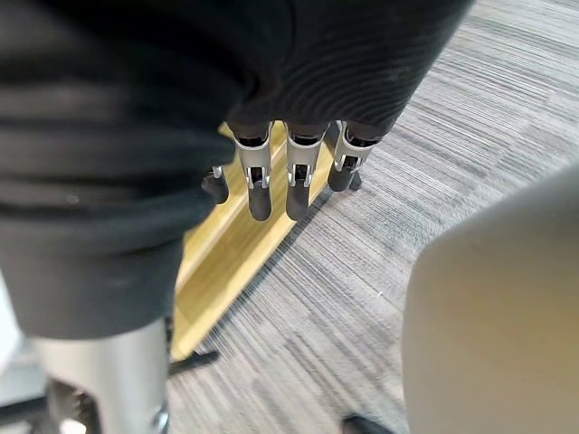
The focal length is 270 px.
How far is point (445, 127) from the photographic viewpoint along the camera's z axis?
53.6 centimetres

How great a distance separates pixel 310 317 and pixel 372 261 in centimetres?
17.3

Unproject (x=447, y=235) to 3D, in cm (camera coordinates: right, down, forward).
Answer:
(8.7, 0.5, 14.4)

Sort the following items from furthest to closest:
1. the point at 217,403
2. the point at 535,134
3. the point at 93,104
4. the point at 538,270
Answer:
the point at 217,403, the point at 535,134, the point at 538,270, the point at 93,104

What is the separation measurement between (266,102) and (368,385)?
0.56 meters

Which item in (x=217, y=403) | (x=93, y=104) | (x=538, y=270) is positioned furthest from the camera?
(x=217, y=403)

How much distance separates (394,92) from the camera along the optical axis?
7.1 cm

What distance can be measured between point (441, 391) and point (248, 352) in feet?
1.79

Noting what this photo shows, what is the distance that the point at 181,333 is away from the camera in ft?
1.87

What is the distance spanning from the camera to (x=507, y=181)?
475 mm

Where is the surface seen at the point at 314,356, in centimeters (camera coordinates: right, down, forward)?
(6.6, 26.3, 55.1)

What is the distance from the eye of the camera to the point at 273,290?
62.0cm

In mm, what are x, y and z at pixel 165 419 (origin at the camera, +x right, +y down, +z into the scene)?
(-29, 49, 69)

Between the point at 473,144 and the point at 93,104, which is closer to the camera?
the point at 93,104

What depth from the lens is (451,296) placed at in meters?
0.13

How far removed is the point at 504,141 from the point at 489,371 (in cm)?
53.5

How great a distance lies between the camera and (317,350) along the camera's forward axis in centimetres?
55.1

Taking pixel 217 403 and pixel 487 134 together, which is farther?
pixel 217 403

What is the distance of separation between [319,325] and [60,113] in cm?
57.8

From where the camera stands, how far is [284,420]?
0.55m

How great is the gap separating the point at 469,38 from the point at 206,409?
38.69 inches

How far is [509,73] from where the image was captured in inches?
20.03

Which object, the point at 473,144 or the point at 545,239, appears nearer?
the point at 545,239
